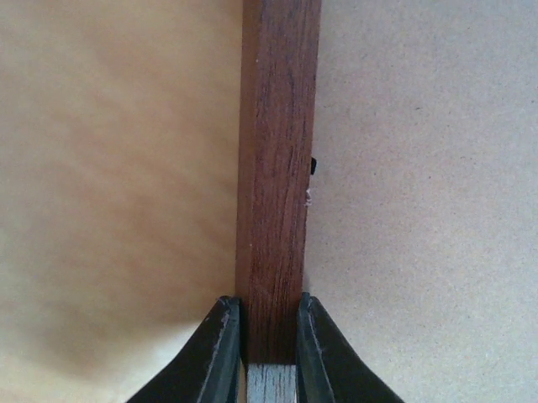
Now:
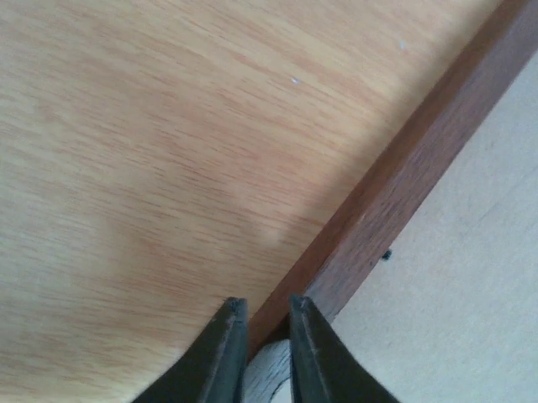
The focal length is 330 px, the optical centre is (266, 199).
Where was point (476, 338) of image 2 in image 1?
out of view
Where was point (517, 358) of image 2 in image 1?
out of view
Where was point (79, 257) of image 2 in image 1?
out of view
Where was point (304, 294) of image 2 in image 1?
on the gripper
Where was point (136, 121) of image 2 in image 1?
[96, 242]
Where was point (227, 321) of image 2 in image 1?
on the gripper
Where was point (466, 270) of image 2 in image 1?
out of view
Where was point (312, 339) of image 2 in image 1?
on the gripper
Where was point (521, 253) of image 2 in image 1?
out of view
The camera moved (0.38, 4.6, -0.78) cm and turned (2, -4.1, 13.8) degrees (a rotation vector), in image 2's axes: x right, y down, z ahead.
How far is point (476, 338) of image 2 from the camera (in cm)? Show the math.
In image 1: out of view, so can't triangulate
Estimated depth ≈ 13.5 cm
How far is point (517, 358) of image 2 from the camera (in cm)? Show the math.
In image 1: out of view, so can't triangulate
Estimated depth ≈ 14.1 cm
